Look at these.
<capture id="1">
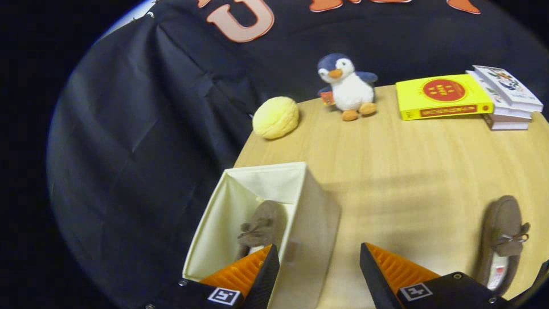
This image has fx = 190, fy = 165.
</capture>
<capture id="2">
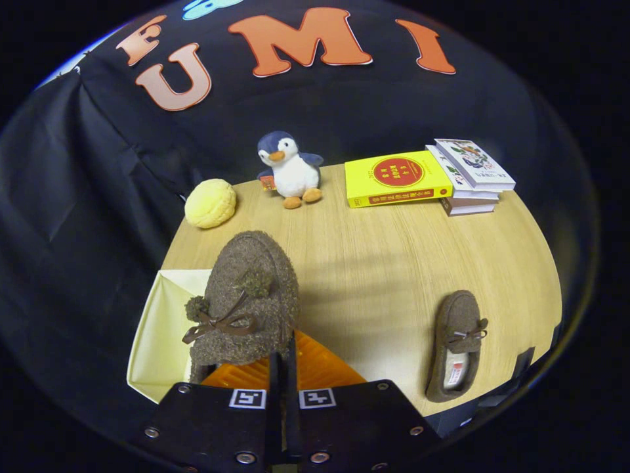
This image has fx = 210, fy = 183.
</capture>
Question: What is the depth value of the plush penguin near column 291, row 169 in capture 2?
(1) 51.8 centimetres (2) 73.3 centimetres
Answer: (1)

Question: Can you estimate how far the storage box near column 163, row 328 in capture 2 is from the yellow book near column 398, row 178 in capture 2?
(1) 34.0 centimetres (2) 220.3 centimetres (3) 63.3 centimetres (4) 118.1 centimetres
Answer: (3)

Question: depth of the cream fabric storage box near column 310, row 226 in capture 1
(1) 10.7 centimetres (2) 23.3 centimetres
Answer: (2)

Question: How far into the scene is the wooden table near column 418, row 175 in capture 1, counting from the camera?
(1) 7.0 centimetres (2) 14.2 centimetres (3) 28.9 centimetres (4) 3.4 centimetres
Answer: (3)

